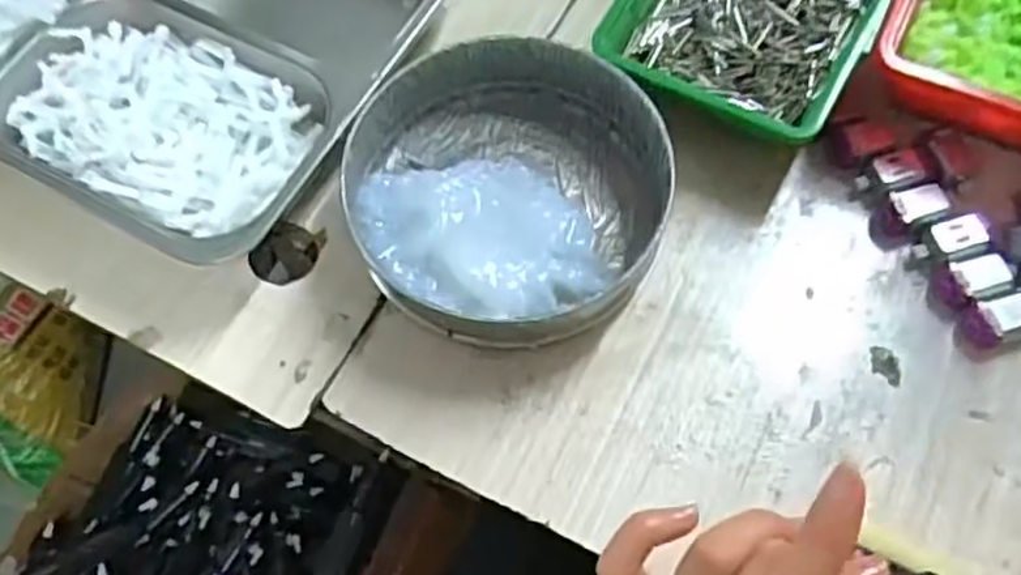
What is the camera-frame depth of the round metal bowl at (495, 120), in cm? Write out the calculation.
Edge pixels: (340, 190), (673, 190)
Real size across the line of sight ≈ 15.1 cm
Size in pixels = 673 − 340 = 333 px
Focal length ≈ 840 px
Depth = focal length × real size ÷ size in pixels = 840 × 15.1 ÷ 333 = 38.1 cm
